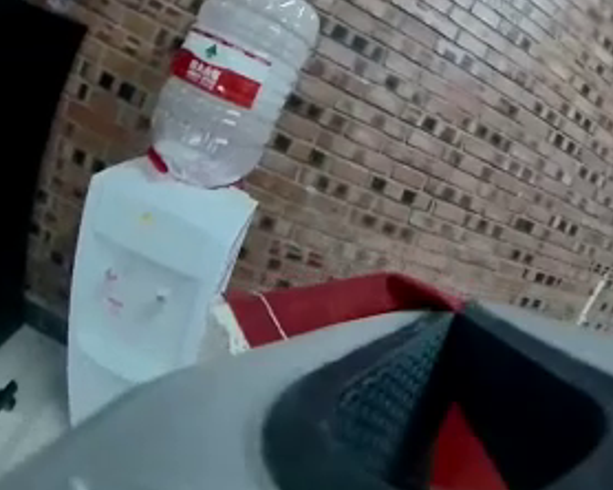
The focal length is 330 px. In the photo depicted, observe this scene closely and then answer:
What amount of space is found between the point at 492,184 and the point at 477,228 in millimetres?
169

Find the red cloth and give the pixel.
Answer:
(461, 444)

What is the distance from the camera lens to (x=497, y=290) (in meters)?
1.177

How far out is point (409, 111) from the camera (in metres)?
0.921

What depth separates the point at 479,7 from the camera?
0.773 metres

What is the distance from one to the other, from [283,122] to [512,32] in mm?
810

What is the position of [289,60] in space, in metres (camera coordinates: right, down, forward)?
(-0.056, -0.363, 0.641)

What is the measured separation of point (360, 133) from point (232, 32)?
19.46 inches

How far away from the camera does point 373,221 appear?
3.486 feet

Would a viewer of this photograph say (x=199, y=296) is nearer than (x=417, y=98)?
Yes

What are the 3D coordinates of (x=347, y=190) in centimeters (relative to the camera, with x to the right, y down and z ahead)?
(11.8, -16.0, 102.3)

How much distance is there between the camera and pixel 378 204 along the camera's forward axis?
1.038 meters

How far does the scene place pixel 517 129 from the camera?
926 mm

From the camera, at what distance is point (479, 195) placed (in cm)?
102.2

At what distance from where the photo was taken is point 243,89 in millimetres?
612

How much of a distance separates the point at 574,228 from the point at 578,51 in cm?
74.3

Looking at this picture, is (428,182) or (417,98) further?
(428,182)
